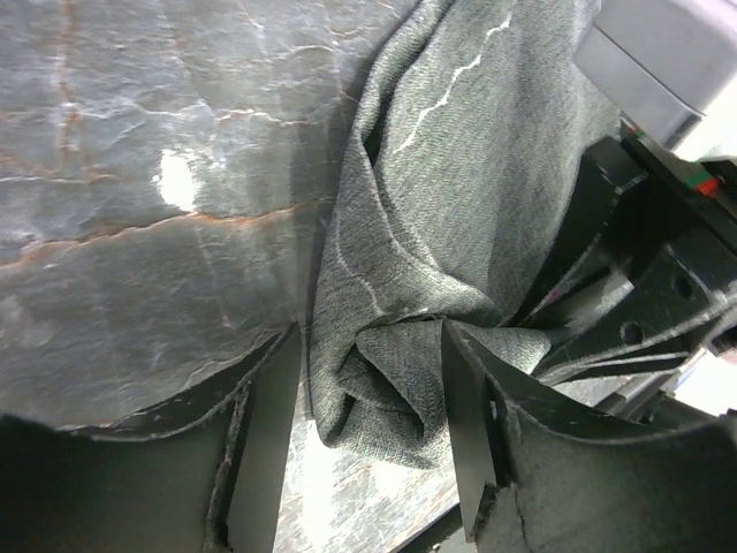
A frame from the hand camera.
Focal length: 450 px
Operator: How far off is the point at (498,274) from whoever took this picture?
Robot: 22.5 cm.
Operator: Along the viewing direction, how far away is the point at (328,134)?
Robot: 14.0 cm.
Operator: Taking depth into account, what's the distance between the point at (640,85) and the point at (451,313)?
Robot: 11.1 cm.
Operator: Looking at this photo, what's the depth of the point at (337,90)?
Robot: 13.8 cm.
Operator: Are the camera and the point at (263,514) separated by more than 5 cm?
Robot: Yes.
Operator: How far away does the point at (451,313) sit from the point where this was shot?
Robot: 18.9 cm.
